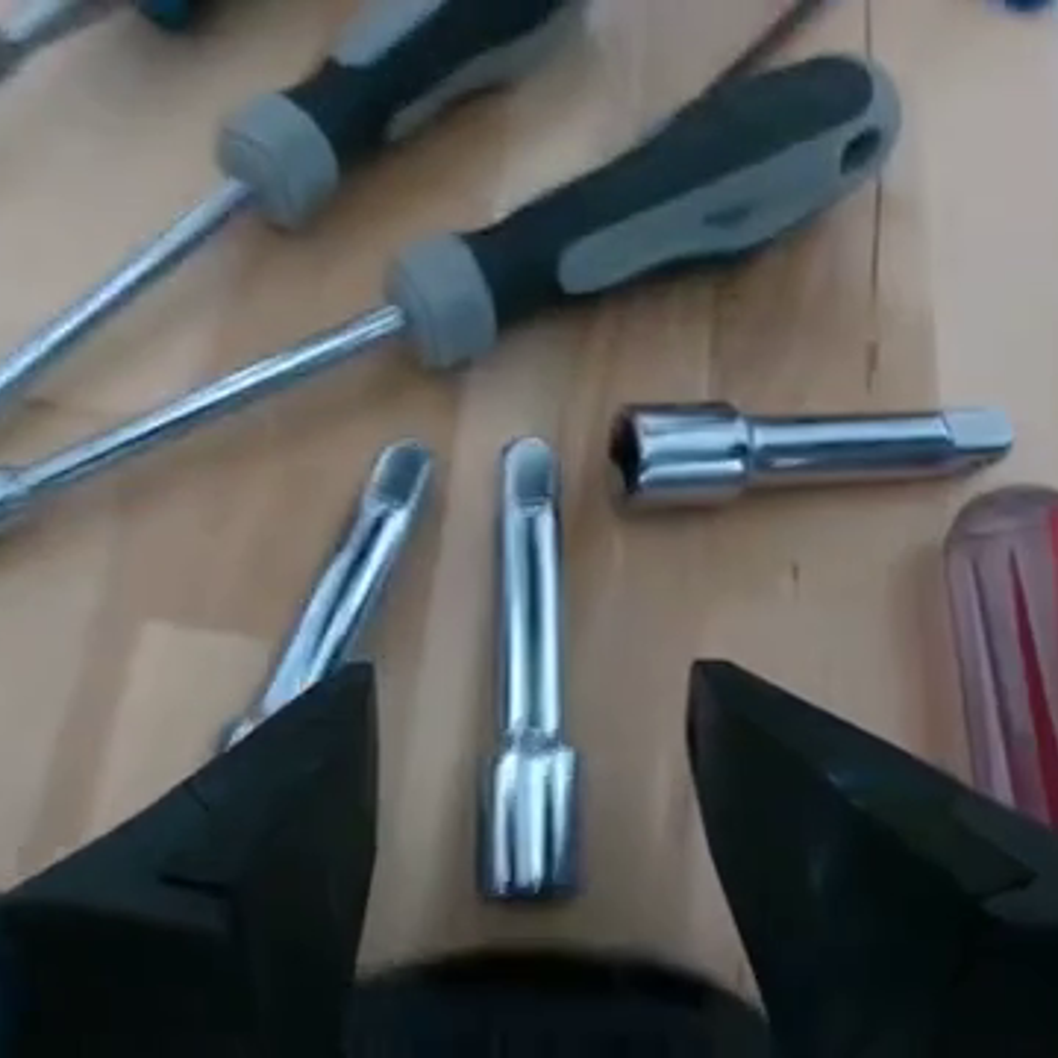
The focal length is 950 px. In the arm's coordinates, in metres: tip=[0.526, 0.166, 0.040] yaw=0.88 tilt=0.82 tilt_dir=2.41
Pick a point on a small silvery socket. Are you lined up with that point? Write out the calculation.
Small silvery socket: at (530, 789)
Spot straight below the gripper: (514, 747)
Gap right in the image ≈ 0.002 m
Gap up in the image ≈ -0.007 m
Image right, in the arm's axes = (cos(yaw), sin(yaw)) = (cos(0.88), sin(0.88)) = (0.637, 0.771)
Image up, in the arm's axes = (-sin(yaw), cos(yaw)) = (-0.771, 0.637)
Move = gap right × image right + gap up × image up = 0.002 × (0.637, 0.771) + (-0.007) × (-0.771, 0.637) = (0.007, -0.003) m
Goal = tip + move = (0.526, 0.166) + (0.007, -0.003) = (0.533, 0.163) m
Distance to move = √(0.007² + (-0.003)²) = 0.008 m
Lined up (within 0.02 m)? 0.008 < 0.02, so yes
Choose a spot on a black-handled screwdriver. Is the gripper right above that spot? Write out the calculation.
Black-handled screwdriver: at (765, 151)
Spot straight below the gripper: (514, 747)
Gap right in the image ≈ 0.044 m
Gap up in the image ≈ 0.099 m
Image right, in the arm's axes = (cos(yaw), sin(yaw)) = (cos(0.88), sin(0.88)) = (0.637, 0.771)
Image up, in the arm's axes = (-sin(yaw), cos(yaw)) = (-0.771, 0.637)
Move = gap right × image right + gap up × image up = 0.044 × (0.637, 0.771) + 0.099 × (-0.771, 0.637) = (-0.048, 0.097) m
Goal = tip + move = (0.526, 0.166) + (-0.048, 0.097) = (0.478, 0.263) m
Distance to move = √((-0.048)² + 0.097²) = 0.108 m
Lined up (within 0.02 m)? 0.108 ≥ 0.02, so no
